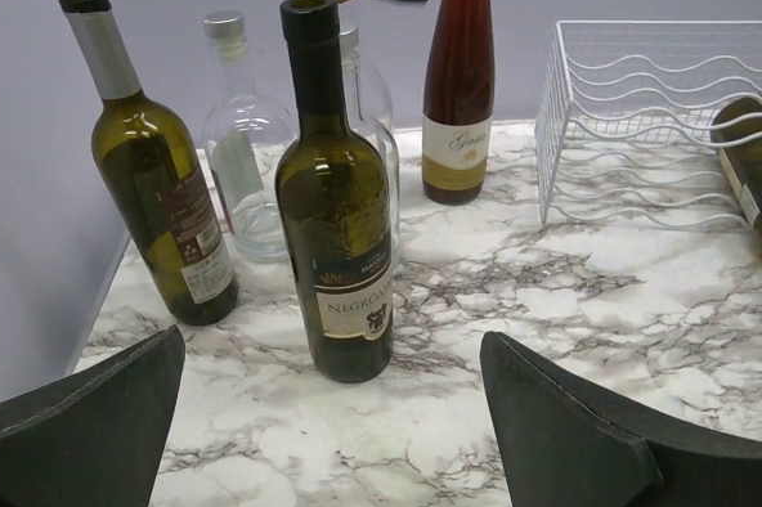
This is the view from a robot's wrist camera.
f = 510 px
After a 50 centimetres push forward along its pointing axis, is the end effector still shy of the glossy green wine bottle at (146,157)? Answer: no
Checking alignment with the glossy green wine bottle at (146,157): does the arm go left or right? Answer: left
